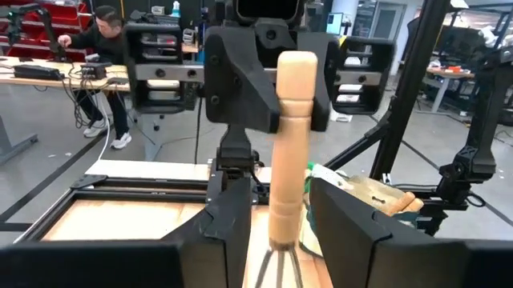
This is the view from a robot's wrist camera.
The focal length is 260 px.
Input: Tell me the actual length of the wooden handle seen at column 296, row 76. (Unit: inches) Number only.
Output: 4
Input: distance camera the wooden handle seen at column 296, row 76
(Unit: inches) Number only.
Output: 4
